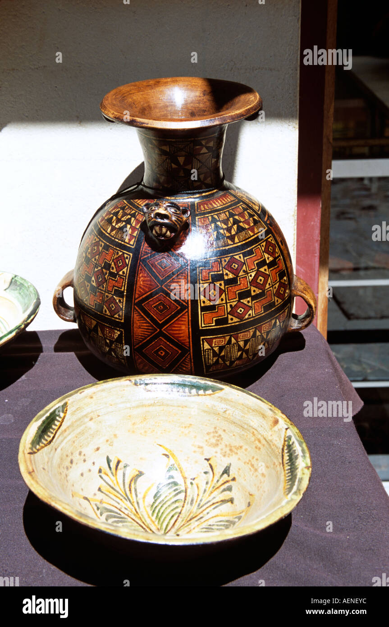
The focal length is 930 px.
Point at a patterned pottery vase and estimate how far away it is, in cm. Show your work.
Position in the image: (183, 245)
Endpoints: (178, 80), (186, 373)
Size in the image = √((186 - 178)² + (373 - 80)²) = 293 px
Real size ≈ 34.4 cm
Depth = focal length · real size / size in the image = 930 · 34.4 / 293 = 109.2 cm
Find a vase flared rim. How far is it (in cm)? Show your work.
Position in the image: (180, 103)
Endpoints: (100, 105), (260, 100)
Size in the image = √((260 - 100)² + (105 - 100)²) = 160 px
Real size ≈ 19.8 cm
Depth = focal length · real size / size in the image = 930 · 19.8 / 160 = 115.1 cm
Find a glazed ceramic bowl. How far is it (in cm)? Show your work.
Position in the image: (167, 459)
Endpoints: (21, 449), (309, 469)
Size in the image = √((309 - 21)² + (469 - 449)²) = 289 px
Real size ≈ 31.1 cm
Depth = focal length · real size / size in the image = 930 · 31.1 / 289 = 100.1 cm
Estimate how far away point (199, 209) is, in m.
1.09
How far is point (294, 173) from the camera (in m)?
1.36
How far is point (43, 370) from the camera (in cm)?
124.1
